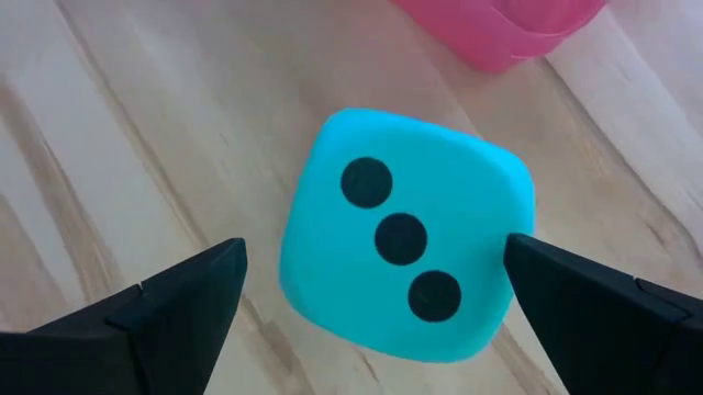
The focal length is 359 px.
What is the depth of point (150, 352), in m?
0.064
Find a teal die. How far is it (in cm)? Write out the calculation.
Position in the image: (400, 247)
Endpoints: (372, 348), (439, 127)
Apparent span = sqrt((439 - 372)^2 + (348 - 127)^2) = 231 px
Actual span ≈ 7.7 cm
Distance = focal length * actual span / apparent span = 359 * 7.7 / 231 = 12.0 cm
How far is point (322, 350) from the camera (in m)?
0.203
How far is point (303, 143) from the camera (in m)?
0.203
